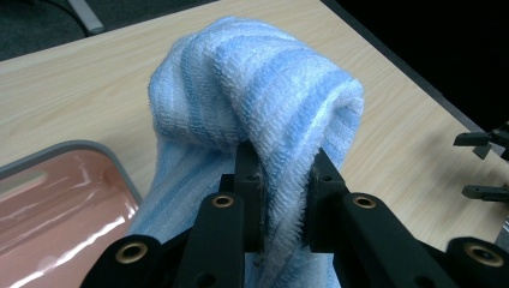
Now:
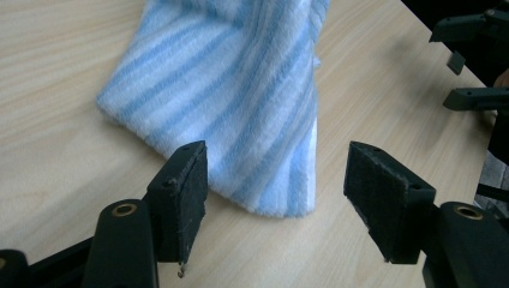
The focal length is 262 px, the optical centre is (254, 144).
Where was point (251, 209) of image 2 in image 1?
hidden
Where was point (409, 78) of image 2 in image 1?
[436, 165]
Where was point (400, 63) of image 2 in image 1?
[429, 153]
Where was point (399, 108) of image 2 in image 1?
[425, 189]
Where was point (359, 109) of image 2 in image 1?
[393, 191]
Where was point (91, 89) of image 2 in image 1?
hidden
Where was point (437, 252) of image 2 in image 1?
on the gripper
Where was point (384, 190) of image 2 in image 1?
on the gripper
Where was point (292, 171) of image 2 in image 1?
hidden
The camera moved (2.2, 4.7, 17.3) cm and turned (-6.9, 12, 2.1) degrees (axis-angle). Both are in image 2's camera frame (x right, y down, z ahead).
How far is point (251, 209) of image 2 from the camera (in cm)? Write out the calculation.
Match in image 1: hidden, so can't triangulate
Estimated depth ≈ 15.3 cm
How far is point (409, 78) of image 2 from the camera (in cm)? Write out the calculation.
Match in image 1: (436, 165)
Lens distortion: small
Without the rotation = (436, 165) rotated by (6.9, -12, -2.1) degrees = (364, 128)
Parallax in y = 128 - 78 = 50 px
Pixels from centre = 128 - 144 = -16 px
Depth = (focal length × move down - pixels from centre × move ahead) / parallax = (262 × 4.7 - (-16) × 17.3) / 50 = (1231.4 - (-276.8)) / 50 = 1508.2 / 50 = 30.2 cm
